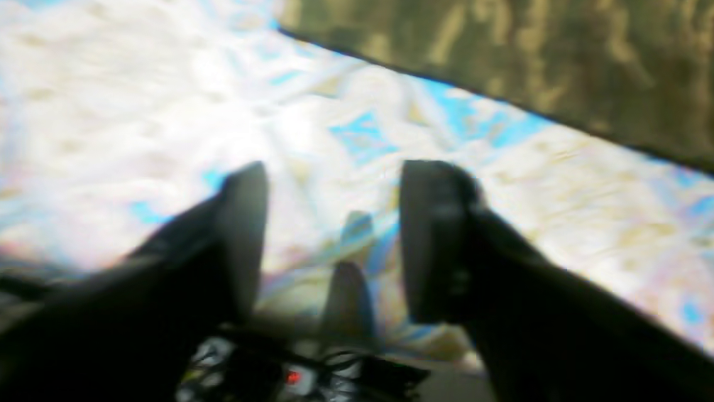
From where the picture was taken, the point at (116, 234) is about 15.9 centimeters away.
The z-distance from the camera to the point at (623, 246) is 20.2 centimeters.
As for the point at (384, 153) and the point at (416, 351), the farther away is the point at (384, 153).
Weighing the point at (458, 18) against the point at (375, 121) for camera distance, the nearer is the point at (375, 121).
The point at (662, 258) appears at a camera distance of 20.4 centimeters.
